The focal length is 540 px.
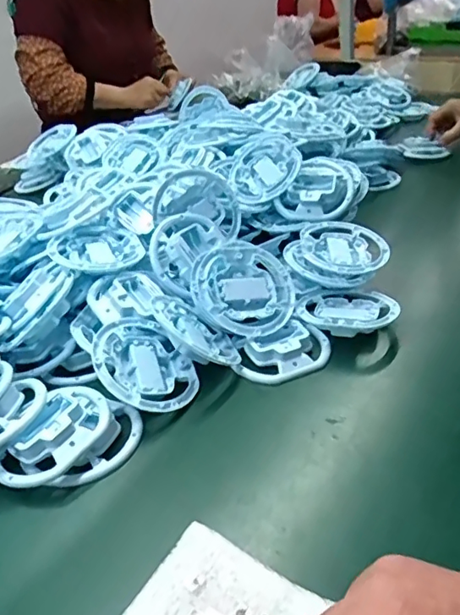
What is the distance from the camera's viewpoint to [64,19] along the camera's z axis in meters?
1.44

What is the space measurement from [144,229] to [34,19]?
1.11m

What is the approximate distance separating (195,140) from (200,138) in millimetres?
10

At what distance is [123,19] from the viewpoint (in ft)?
4.88

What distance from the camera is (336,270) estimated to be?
1.982ft

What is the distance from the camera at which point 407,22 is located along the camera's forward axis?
1.86 metres

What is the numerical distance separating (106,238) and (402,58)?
3.384 ft

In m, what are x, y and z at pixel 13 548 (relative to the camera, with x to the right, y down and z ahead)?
(-0.159, 0.178, 0.394)

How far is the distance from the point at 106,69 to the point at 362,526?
1.52 meters

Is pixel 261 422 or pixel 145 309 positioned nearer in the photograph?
pixel 261 422

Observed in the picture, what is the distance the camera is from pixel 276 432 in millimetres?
465

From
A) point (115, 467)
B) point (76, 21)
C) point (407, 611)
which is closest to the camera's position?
point (407, 611)

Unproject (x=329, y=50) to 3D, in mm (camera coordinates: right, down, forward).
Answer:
(399, -1031, 2158)

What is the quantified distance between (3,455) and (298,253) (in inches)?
14.96

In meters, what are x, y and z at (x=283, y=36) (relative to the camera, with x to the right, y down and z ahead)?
(0.158, -0.798, 1.588)

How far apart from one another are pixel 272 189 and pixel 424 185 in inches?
15.72

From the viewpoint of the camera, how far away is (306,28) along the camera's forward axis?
1.58 m

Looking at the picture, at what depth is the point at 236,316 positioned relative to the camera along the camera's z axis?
55.9cm

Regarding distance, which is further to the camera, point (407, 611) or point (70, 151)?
point (70, 151)

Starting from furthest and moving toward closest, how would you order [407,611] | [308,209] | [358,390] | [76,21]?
[76,21], [308,209], [358,390], [407,611]

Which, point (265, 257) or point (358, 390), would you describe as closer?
point (358, 390)

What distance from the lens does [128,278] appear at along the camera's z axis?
587mm

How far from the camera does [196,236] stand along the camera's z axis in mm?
625
